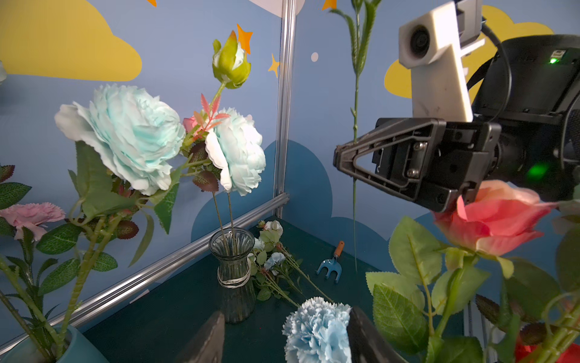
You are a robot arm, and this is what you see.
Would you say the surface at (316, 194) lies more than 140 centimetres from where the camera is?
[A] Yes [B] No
[B] No
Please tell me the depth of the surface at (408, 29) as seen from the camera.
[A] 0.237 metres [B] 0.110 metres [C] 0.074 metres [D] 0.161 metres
[D] 0.161 metres
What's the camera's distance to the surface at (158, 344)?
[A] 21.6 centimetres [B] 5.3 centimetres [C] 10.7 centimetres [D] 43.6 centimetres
[D] 43.6 centimetres
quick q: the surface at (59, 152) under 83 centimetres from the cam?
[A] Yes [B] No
[A] Yes
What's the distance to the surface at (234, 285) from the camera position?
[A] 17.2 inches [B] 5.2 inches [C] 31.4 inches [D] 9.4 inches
[A] 17.2 inches
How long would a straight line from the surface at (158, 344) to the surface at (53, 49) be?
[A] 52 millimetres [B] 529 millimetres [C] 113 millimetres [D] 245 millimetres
[B] 529 millimetres
